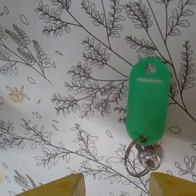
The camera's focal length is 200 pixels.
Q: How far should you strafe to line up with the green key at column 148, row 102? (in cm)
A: Right: 1.7 cm
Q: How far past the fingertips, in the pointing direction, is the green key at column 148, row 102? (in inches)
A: 1.2 in
